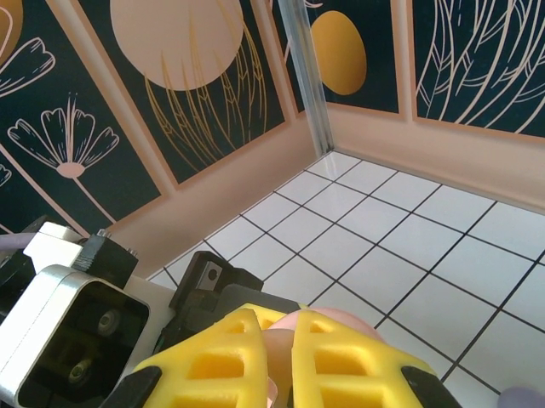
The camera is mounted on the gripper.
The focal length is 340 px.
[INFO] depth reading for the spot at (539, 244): 48.9 cm
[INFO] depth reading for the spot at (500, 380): 37.3 cm
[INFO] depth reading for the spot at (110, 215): 66.9 cm
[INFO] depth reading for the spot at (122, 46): 58.6 cm
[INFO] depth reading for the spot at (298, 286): 56.2 cm
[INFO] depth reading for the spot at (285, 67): 78.8 cm
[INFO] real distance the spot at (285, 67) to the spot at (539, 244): 60.6 cm
